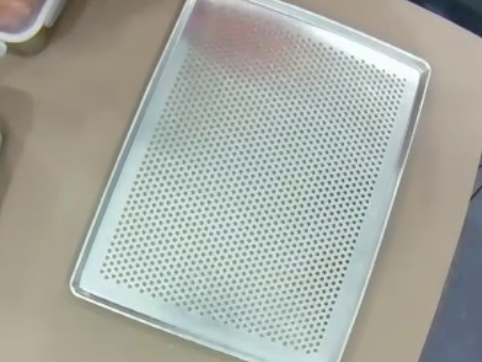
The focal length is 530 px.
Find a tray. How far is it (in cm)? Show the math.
Pixel: (254, 173)
Opposite edges: (129, 131), (385, 226)
Size in pixels = sqrt((385 - 129)^2 + (226 - 131)^2) = 273 px
True size ≈ 31.0 cm
Distance = focal length * true size / size in pixels = 530 * 31.0 / 273 = 60.2 cm
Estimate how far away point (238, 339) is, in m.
0.567
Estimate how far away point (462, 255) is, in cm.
147.4
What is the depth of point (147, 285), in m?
0.569
